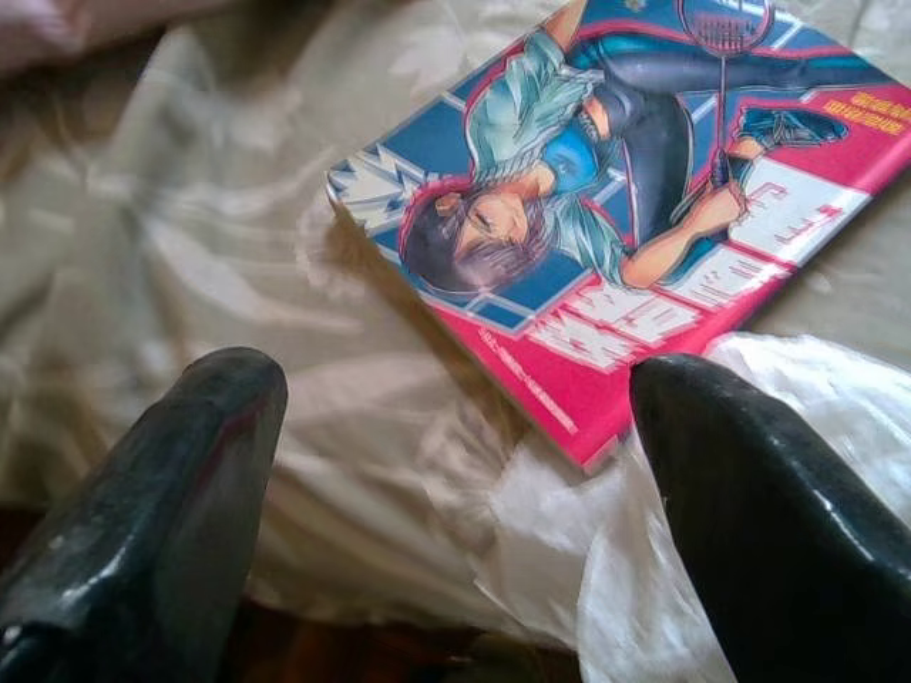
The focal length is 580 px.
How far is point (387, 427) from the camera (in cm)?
22.7
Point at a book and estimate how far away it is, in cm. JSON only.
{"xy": [628, 229], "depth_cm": 22.3}
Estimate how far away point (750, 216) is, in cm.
21.8
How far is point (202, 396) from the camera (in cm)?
7.4
